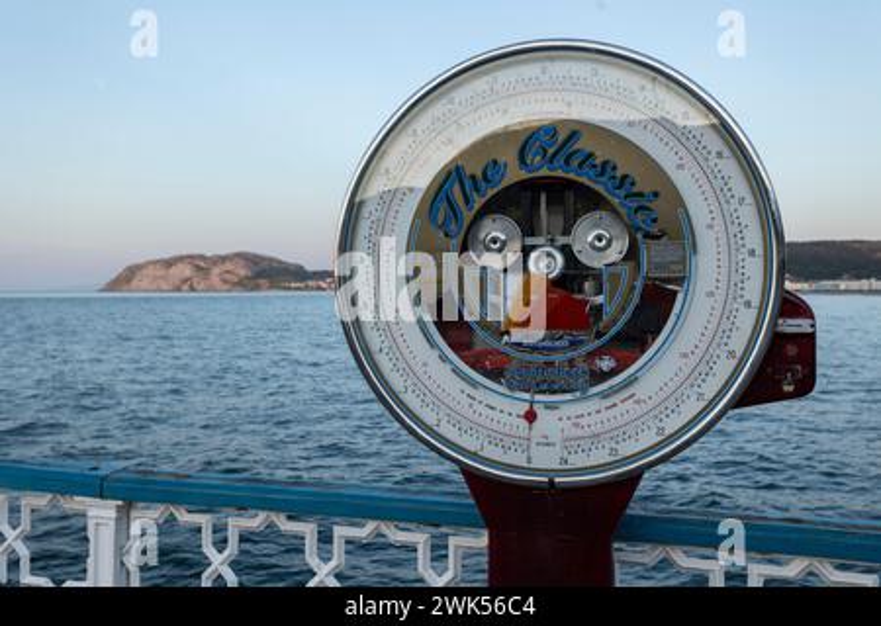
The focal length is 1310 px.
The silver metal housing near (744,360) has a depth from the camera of 1.4 m.
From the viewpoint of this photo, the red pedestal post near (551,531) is 1.5 m away.
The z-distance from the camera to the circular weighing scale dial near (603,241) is 1.4 m.
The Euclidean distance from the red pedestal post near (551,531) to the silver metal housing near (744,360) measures 0.3 m.
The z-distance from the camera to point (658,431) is 1.4 m.
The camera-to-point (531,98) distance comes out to 1.4 m.
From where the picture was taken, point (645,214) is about 1.4 m away.
